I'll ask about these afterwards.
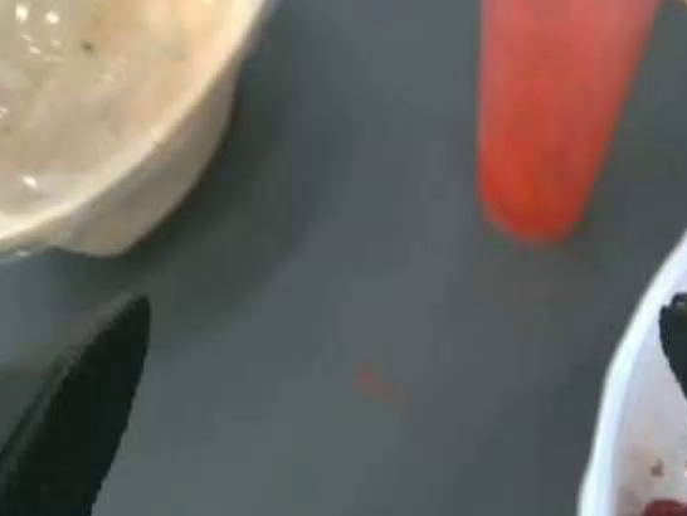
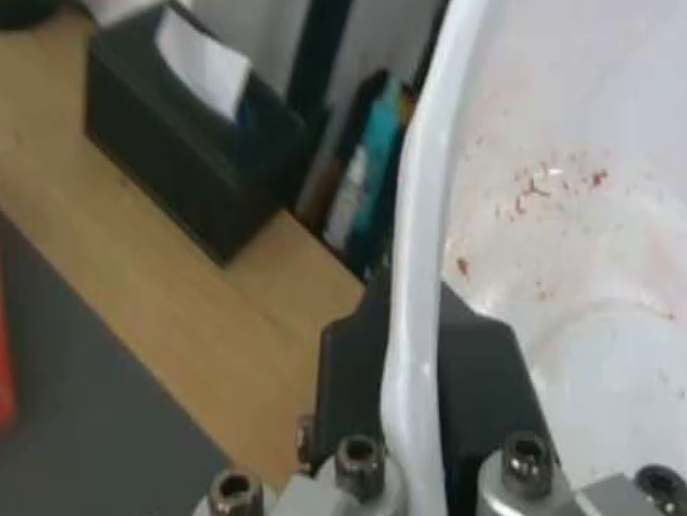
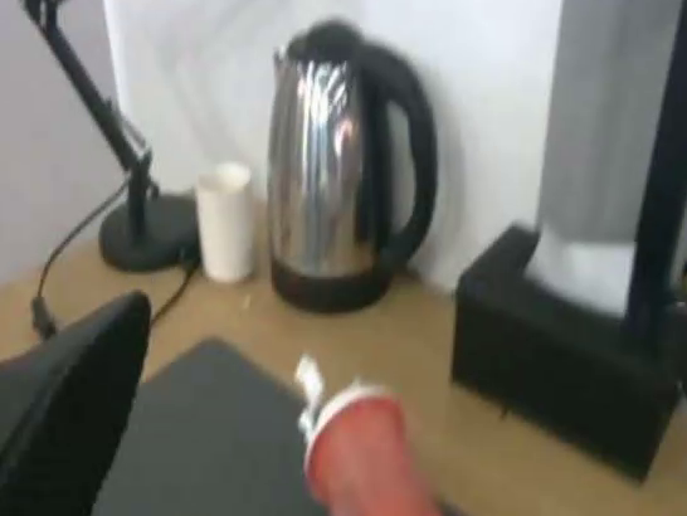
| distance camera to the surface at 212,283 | 30 in |
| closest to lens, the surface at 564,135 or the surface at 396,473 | the surface at 396,473 |
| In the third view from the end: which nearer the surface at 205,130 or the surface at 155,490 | the surface at 155,490 |
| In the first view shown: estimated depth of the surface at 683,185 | 12 in |
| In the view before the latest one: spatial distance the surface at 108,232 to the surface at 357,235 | 19 in |
